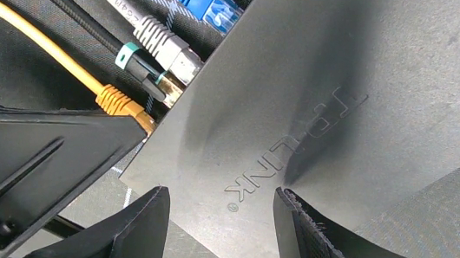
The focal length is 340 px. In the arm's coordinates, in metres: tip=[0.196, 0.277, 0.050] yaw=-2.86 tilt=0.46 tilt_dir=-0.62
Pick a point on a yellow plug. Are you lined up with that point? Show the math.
Yellow plug: pixel (117, 105)
Going straight down, the gripper lands at: (228, 179)
Offset right in the image ≈ -0.061 m
Offset up in the image ≈ 0.026 m
Image right, in the arm's axes = (cos(yaw), sin(yaw)) = (cos(-2.86), sin(-2.86)) = (-0.961, -0.278)
Image up, in the arm's axes = (-sin(yaw), cos(yaw)) = (0.278, -0.961)
Move = offset right × image right + offset up × image up = -0.061 × (-0.961, -0.278) + 0.026 × (0.278, -0.961) = (0.066, -0.008) m
Goal = tip + move = (0.196, 0.277) + (0.066, -0.008) = (0.262, 0.269) m
Length of the move = √(0.066² + (-0.008)²) = 0.066 m
Lined up (within 0.02 m)? 0.066 ≥ 0.02, so no
